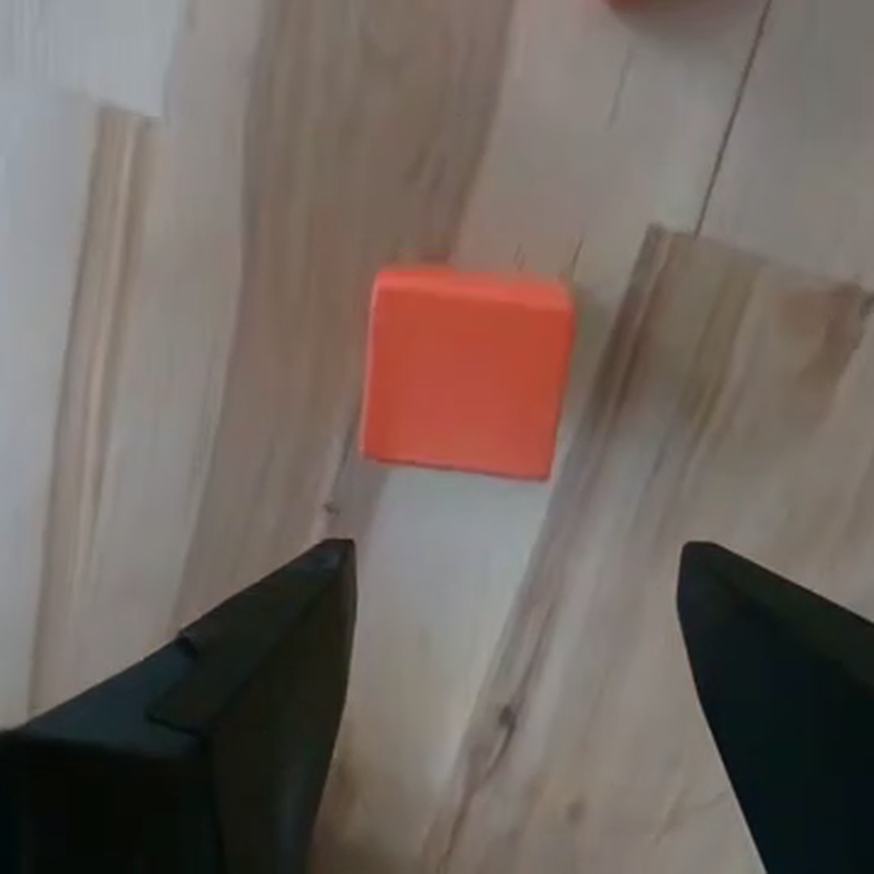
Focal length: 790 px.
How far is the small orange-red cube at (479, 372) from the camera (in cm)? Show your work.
Real size ≈ 3.0 cm
Edges: (368, 360), (566, 383)
Apparent size = √((566 − 368)² + (383 − 360)²) = 199 px
Distance from the camera = focal length × real size ÷ apparent size = 790 × 3.0 ÷ 199 = 11.9 cm
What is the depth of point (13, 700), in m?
0.17
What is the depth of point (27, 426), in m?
0.16
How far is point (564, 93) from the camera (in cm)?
13.3
